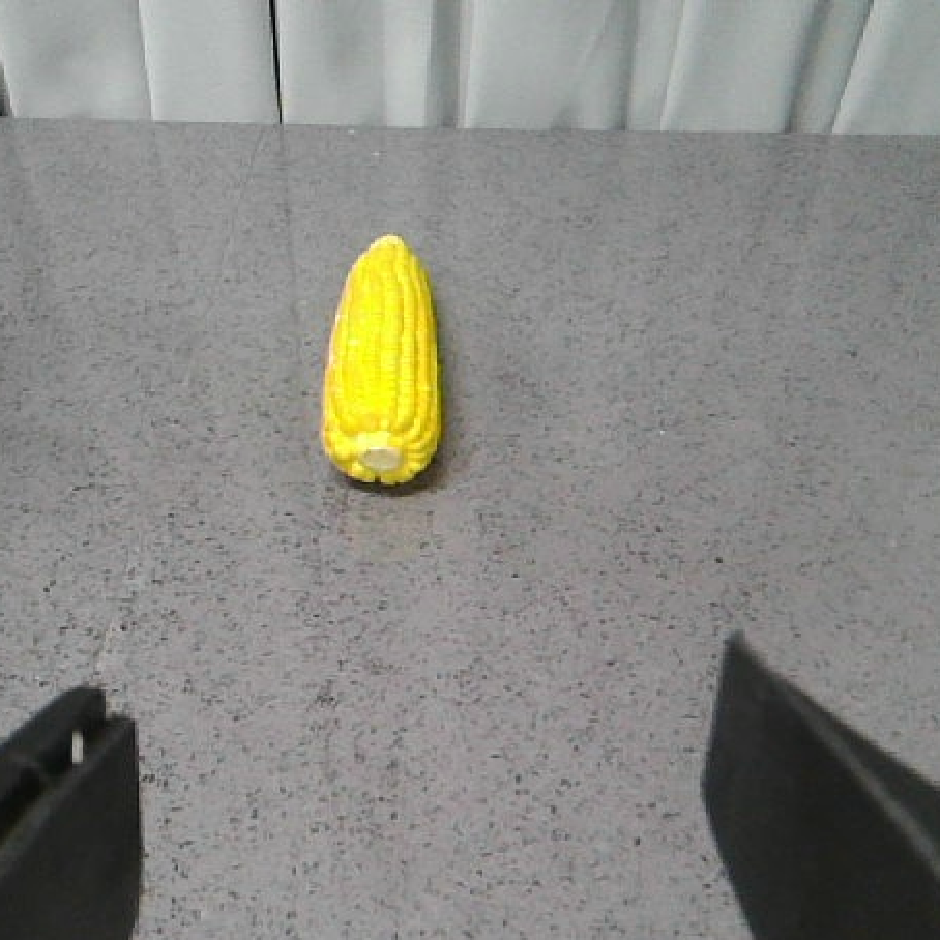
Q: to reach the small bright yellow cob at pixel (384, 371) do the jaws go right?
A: No.
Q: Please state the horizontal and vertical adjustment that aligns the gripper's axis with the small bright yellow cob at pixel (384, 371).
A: 11 millimetres to the left; 42 millimetres down.
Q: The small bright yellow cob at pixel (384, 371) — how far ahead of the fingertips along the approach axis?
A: 326 millimetres.
